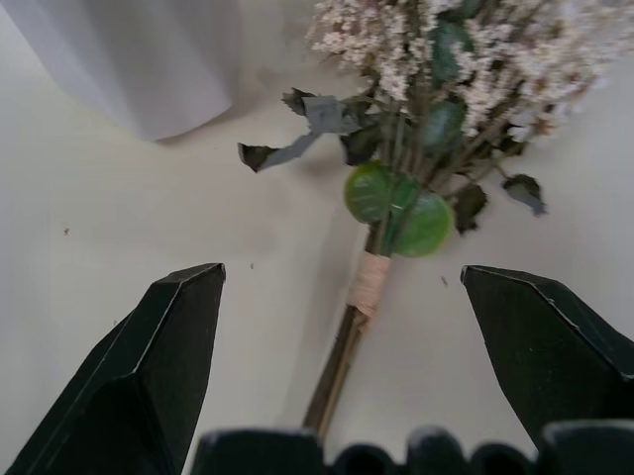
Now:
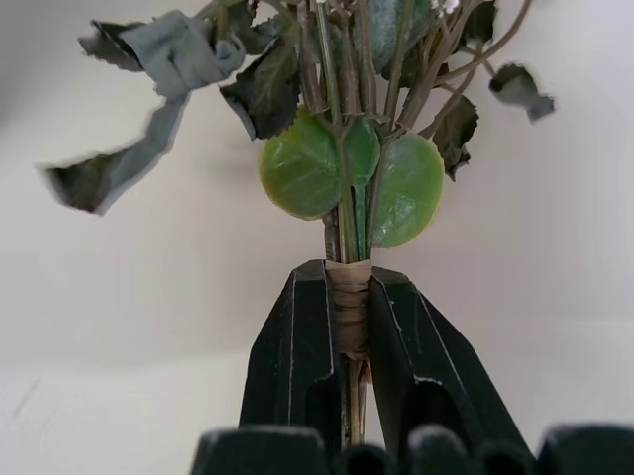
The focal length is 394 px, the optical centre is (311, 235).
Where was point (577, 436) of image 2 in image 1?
on the gripper
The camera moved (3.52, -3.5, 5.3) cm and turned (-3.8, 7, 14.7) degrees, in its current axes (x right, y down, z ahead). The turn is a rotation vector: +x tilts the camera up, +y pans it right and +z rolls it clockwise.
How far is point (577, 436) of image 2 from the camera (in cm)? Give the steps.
Match in image 1: it moves with the camera, so can't triangulate
Depth by eye ≈ 4.6 cm
